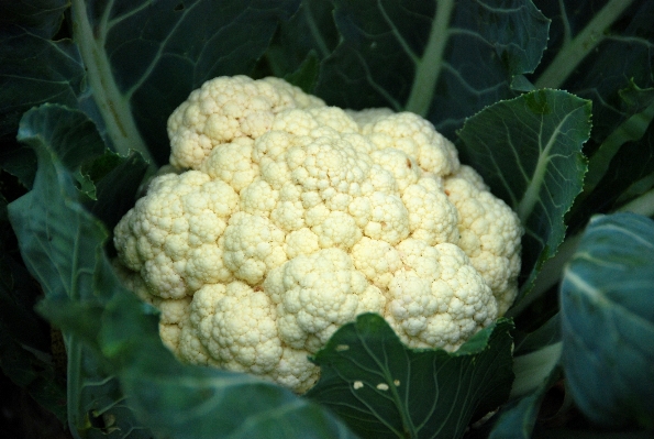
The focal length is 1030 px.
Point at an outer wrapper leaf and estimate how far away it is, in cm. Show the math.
Location: (533, 163)
Opposite edges: (527, 95), (529, 288)
Apparent size = √((529 − 527)² + (288 − 95)²) = 193 px
Actual size ≈ 8.5 cm
Depth = focal length × actual size ÷ apparent size = 1030 × 8.5 ÷ 193 = 45.4 cm
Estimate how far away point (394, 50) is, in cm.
51.2
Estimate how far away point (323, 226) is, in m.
0.422
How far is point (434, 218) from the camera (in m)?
0.437
